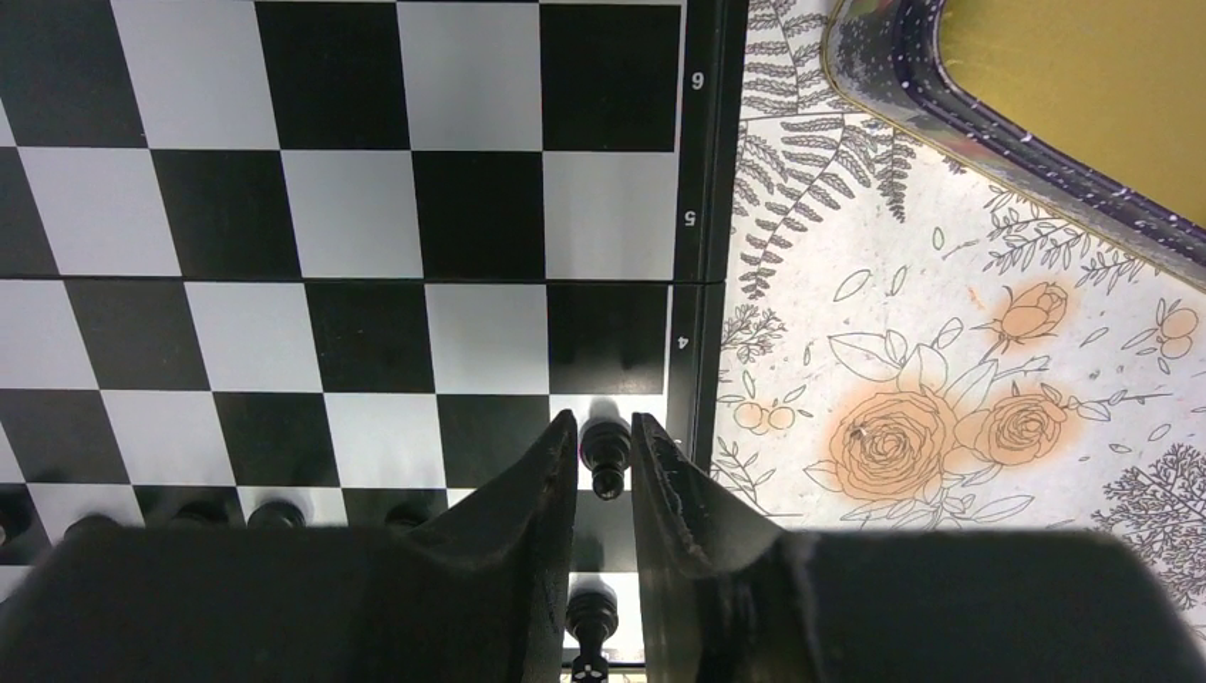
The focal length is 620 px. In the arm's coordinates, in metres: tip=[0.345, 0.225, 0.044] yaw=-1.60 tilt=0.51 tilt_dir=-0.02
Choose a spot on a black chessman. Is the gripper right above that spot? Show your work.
Black chessman: at (605, 434)
Where the gripper would land: (607, 385)
Gap right in the picture ≈ -0.001 m
Gap up in the picture ≈ -0.014 m
Picture right, in the arm's axes = (cos(yaw), sin(yaw)) = (cos(-1.60), sin(-1.60)) = (-0.029, -1.000)
Picture up, in the arm's axes = (-sin(yaw), cos(yaw)) = (1.000, -0.029)
Move = gap right × picture right + gap up × picture up = -0.001 × (-0.029, -1.000) + (-0.014) × (1.000, -0.029) = (-0.014, 0.001) m
Goal = tip + move = (0.345, 0.225) + (-0.014, 0.001) = (0.331, 0.226) m
Distance to move = √((-0.014)² + 0.001²) = 0.014 m
Lined up (within 0.02 m)? 0.014 < 0.02, so yes
